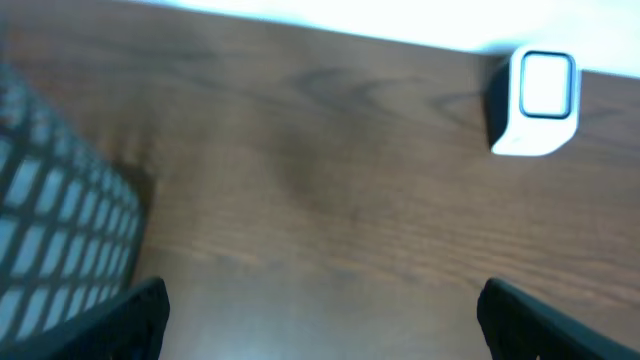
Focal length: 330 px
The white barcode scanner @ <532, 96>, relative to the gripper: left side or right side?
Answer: right
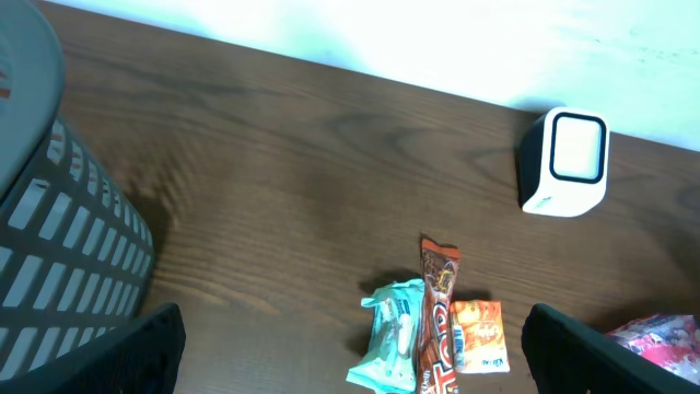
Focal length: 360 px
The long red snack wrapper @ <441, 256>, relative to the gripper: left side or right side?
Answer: right
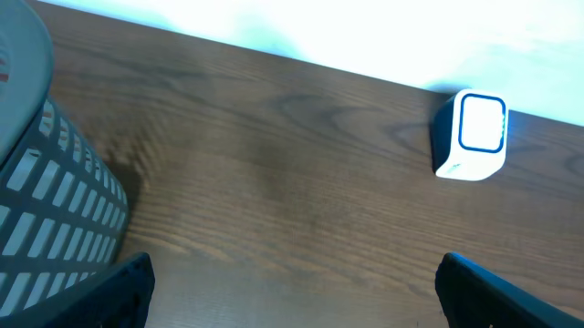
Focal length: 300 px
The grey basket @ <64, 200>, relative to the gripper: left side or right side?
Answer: left
